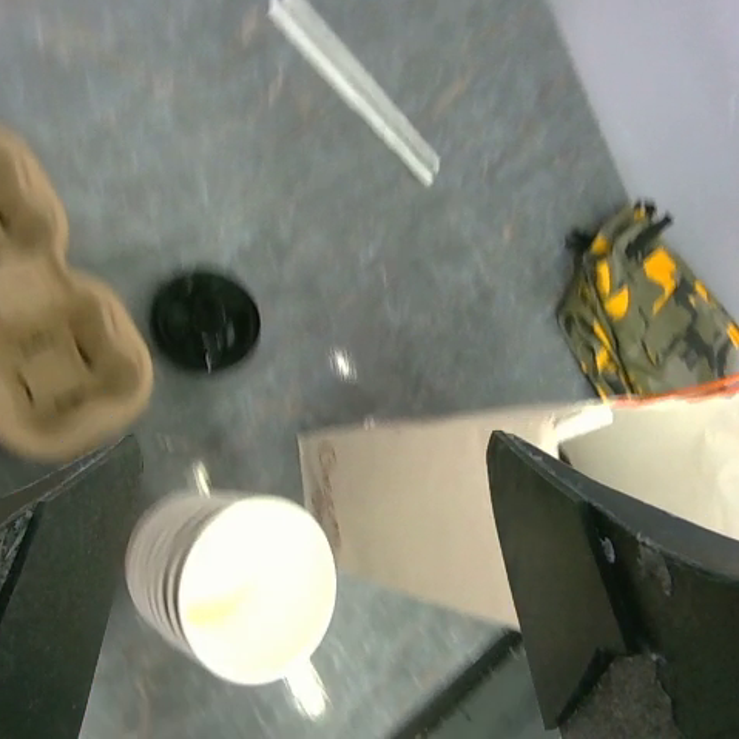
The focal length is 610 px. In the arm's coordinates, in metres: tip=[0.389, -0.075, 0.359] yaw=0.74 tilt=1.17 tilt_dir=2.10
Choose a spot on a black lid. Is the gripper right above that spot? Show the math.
Black lid: at (205, 323)
Where the gripper would land: (110, 494)
Error right in the image ≈ 0.064 m
Error up in the image ≈ 0.142 m
Image right, in the arm's axes = (cos(yaw), sin(yaw)) = (cos(0.74), sin(0.74)) = (0.738, 0.674)
Image up, in the arm's axes = (-sin(yaw), cos(yaw)) = (-0.674, 0.738)
Move = error right × image right + error up × image up = 0.064 × (0.738, 0.674) + 0.142 × (-0.674, 0.738) = (-0.048, 0.148) m
Goal = tip + move = (0.389, -0.075) + (-0.048, 0.148) = (0.341, 0.073) m
Length of the move = √((-0.048)² + 0.148²) = 0.156 m
Lined up (within 0.02 m)? 0.156 ≥ 0.02, so no
